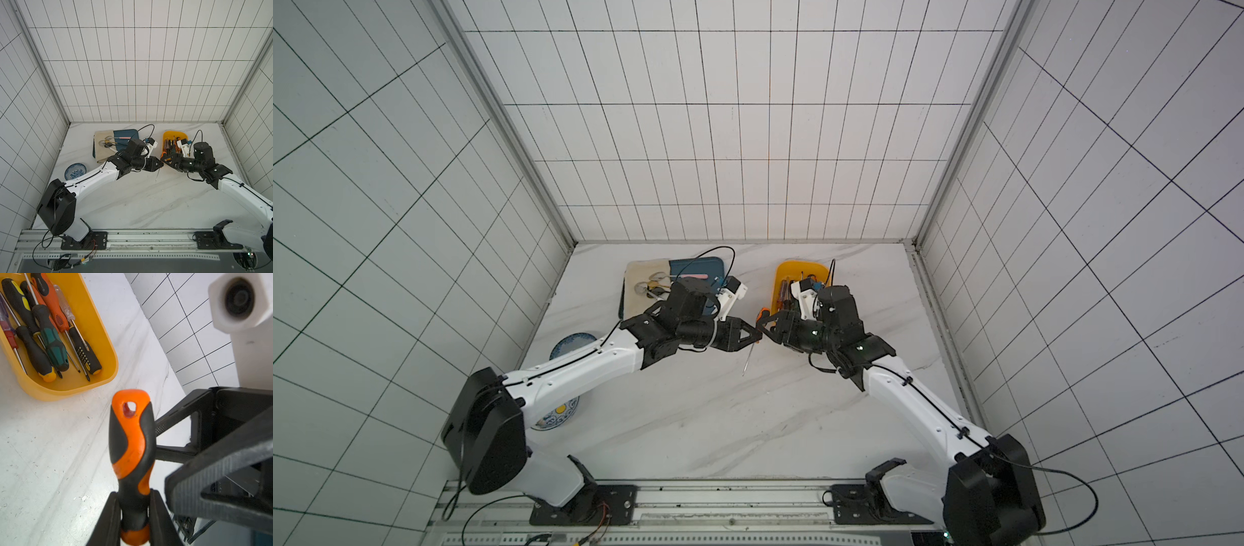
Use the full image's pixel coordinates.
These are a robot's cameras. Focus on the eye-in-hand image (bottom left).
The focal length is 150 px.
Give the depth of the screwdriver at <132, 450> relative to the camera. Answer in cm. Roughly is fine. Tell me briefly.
From the lens, the screwdriver at <132, 450> is about 7 centimeters away.
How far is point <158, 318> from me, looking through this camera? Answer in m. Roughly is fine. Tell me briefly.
The camera sees point <158, 318> at a depth of 0.59 meters.
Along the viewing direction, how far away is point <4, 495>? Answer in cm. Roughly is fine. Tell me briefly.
From where the picture was taken, point <4, 495> is about 18 centimeters away.
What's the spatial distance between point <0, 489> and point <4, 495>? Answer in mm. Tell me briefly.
Taking depth into account, point <0, 489> and point <4, 495> are 8 millimeters apart.
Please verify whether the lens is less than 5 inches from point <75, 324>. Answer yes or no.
no
